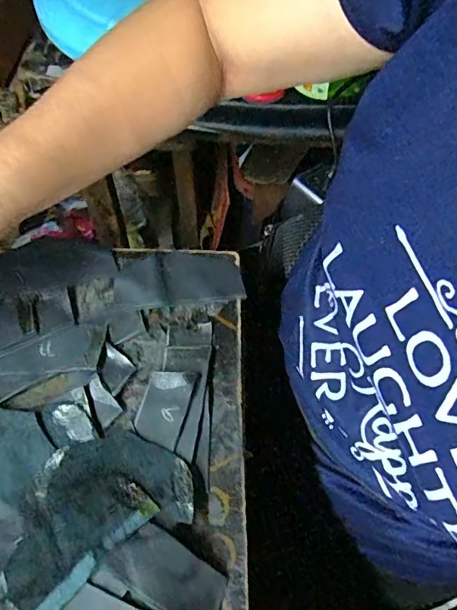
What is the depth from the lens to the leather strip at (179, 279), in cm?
34.2
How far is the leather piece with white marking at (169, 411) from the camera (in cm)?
29.6
